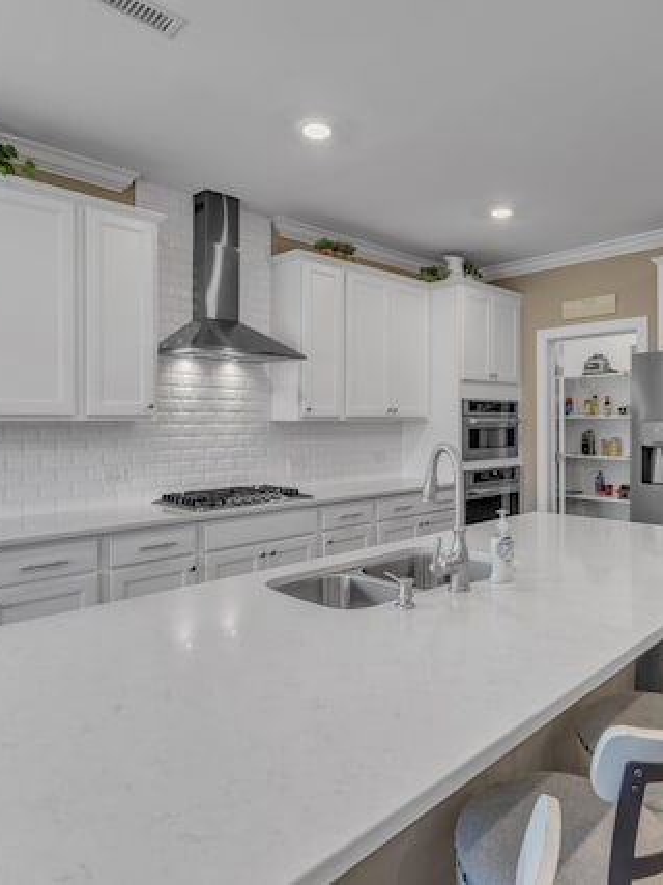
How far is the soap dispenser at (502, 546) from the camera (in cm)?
201.0
